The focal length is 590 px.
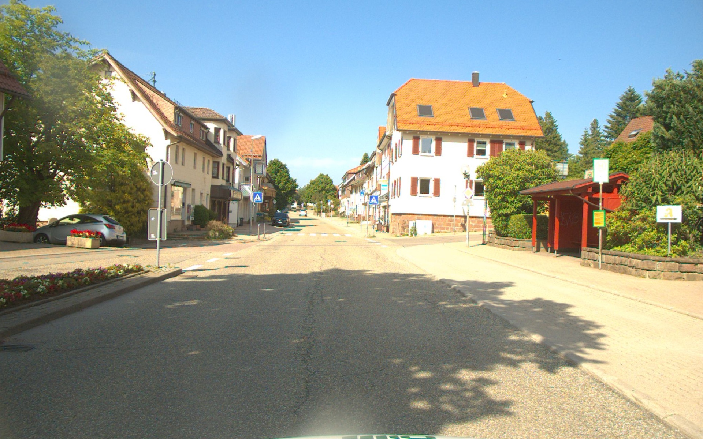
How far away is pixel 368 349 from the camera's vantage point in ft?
22.6

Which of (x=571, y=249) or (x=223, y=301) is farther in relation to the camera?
(x=571, y=249)

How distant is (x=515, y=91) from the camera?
47445mm

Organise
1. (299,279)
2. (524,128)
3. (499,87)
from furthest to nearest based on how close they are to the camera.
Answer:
(499,87), (524,128), (299,279)

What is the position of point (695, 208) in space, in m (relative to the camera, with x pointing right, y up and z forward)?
(8.91, 0.18, 15.60)

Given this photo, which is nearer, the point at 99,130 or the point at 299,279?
the point at 299,279

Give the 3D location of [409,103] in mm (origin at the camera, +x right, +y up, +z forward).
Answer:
(4033, 8199, 45287)

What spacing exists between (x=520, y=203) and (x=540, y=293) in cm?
1586

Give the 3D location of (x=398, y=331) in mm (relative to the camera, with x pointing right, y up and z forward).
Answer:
(556, -1499, 8046)

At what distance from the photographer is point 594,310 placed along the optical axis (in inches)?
398

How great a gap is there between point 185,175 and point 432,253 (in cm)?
2243

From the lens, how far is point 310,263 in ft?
61.7

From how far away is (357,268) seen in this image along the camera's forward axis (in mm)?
17114

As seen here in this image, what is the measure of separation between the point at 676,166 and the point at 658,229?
2036mm

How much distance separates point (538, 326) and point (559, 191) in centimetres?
1504

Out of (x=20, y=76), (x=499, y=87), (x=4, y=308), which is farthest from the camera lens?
(x=499, y=87)

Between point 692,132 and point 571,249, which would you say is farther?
point 571,249

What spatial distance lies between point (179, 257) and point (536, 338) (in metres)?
15.4

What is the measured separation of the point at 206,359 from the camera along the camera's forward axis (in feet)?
20.8

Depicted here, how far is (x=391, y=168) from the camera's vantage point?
5172 cm

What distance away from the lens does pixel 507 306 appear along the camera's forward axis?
1033cm

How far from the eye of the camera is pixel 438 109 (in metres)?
44.8

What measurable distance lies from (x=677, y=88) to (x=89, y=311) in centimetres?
1769
